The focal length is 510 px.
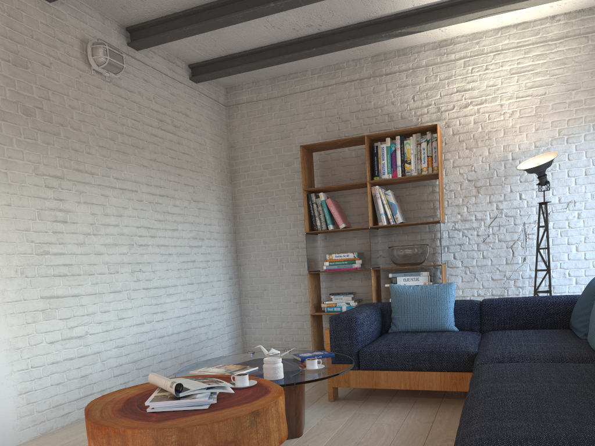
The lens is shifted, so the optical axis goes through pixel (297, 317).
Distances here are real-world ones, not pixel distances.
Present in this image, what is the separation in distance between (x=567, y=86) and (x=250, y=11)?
2.82 m

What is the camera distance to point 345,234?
17.6ft

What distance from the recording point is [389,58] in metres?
4.98

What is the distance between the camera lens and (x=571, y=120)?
4.47 meters

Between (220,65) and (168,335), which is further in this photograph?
(220,65)

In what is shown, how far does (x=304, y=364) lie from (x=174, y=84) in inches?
130

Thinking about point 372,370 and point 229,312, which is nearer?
point 372,370

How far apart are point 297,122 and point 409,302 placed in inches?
101

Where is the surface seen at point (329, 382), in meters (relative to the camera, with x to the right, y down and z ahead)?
(0.23, 0.47, 3.69)

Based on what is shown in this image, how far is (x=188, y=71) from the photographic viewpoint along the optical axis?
500 cm

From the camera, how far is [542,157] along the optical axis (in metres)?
4.32

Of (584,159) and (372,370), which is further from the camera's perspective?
(584,159)

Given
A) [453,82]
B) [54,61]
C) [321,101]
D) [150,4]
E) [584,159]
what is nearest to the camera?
[54,61]

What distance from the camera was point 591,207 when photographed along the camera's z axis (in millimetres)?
4494

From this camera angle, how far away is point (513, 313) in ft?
12.8

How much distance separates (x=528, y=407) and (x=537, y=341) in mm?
1581

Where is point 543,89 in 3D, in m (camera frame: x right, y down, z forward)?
(2.20, -2.03, 4.52)

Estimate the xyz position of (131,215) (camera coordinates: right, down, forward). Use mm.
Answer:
(-1374, -839, 4181)

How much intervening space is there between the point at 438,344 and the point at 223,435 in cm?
200

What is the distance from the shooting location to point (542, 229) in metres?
4.66

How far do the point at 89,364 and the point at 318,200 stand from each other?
2.68 m

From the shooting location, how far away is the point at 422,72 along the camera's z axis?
488 cm

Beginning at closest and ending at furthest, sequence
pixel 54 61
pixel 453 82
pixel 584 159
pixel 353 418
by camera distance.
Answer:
1. pixel 353 418
2. pixel 54 61
3. pixel 584 159
4. pixel 453 82
